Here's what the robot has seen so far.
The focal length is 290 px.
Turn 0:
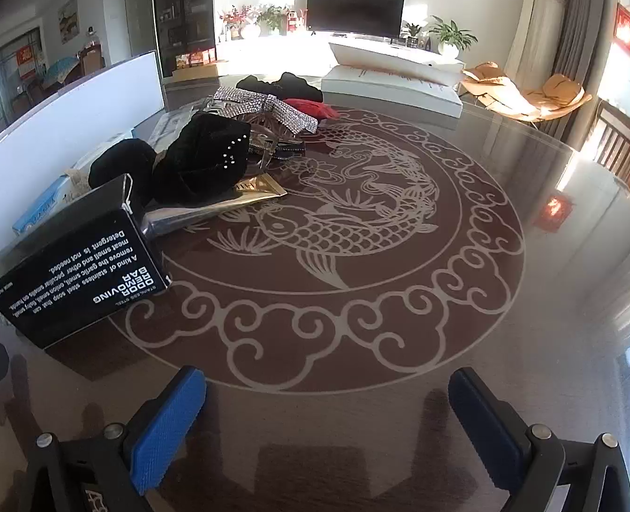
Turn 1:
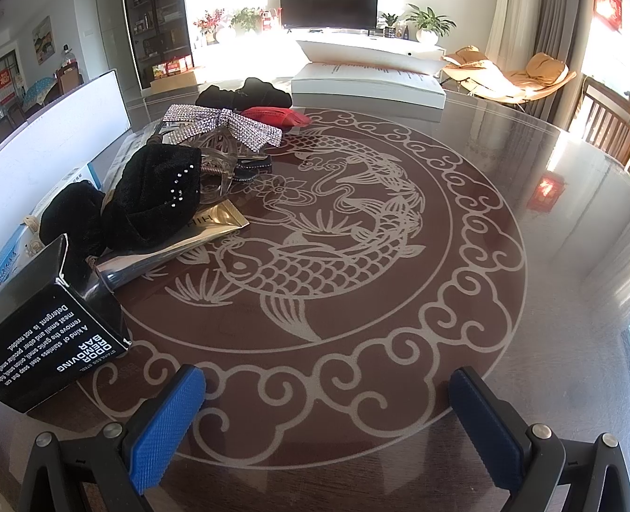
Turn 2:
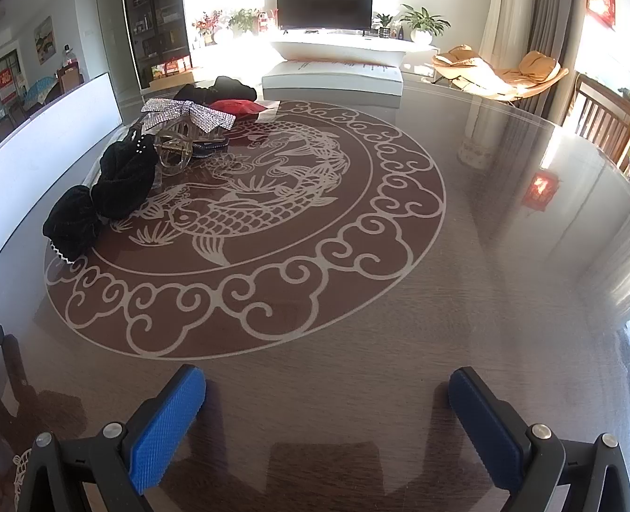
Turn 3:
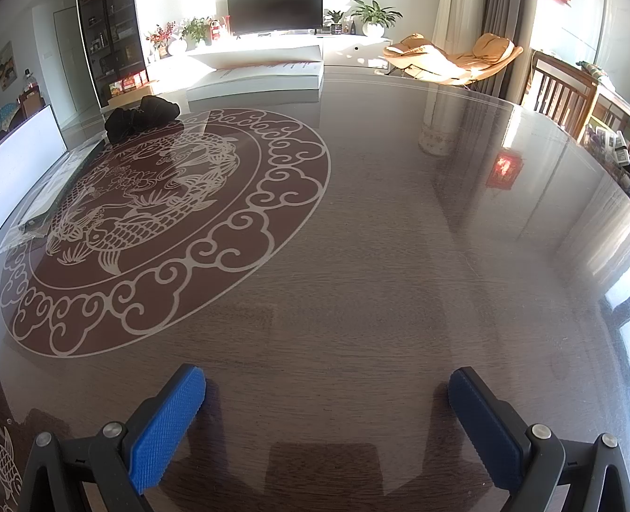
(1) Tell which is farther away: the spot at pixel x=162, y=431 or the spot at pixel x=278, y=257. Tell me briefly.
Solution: Farther: the spot at pixel x=278, y=257
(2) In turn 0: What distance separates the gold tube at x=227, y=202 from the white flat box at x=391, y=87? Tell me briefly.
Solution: Straight line: 12.3 inches.
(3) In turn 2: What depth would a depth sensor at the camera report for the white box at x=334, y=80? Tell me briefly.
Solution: About 14.2 inches.
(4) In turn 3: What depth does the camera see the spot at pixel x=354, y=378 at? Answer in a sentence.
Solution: The spot at pixel x=354, y=378 sits about 4.3 inches away.
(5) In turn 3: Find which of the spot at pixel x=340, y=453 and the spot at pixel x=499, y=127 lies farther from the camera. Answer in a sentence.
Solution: That would be the spot at pixel x=499, y=127.
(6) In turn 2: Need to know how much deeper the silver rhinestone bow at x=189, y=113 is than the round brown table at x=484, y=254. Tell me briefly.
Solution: About 2.1 inches further away.
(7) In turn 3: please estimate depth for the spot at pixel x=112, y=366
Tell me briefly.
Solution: About 4.4 inches.
